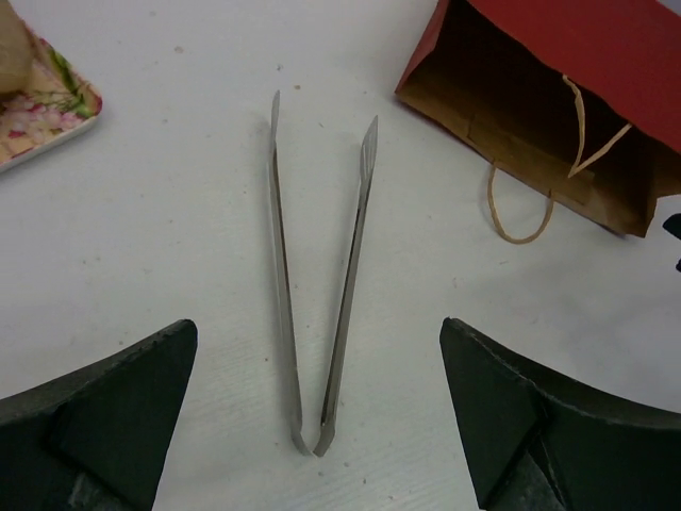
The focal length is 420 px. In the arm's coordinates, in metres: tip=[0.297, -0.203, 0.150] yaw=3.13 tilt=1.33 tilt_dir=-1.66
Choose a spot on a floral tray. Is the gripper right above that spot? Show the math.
Floral tray: pixel (57, 105)
Spot straight below the gripper: (267, 391)
Gap right in the picture ≈ -0.171 m
Gap up in the picture ≈ 0.191 m
Picture right, in the arm's axes = (cos(yaw), sin(yaw)) = (cos(3.13), sin(3.13)) = (-1.000, 0.012)
Picture up, in the arm's axes = (-sin(yaw), cos(yaw)) = (-0.012, -1.000)
Move = gap right × picture right + gap up × picture up = -0.171 × (-1.000, 0.012) + 0.191 × (-0.012, -1.000) = (0.169, -0.193) m
Target = tip + move = (0.297, -0.203) + (0.169, -0.193) = (0.466, -0.396) m
Distance to move = √(0.169² + (-0.193)²) = 0.257 m
Lined up (within 0.02 m)? 0.257 ≥ 0.02, so no
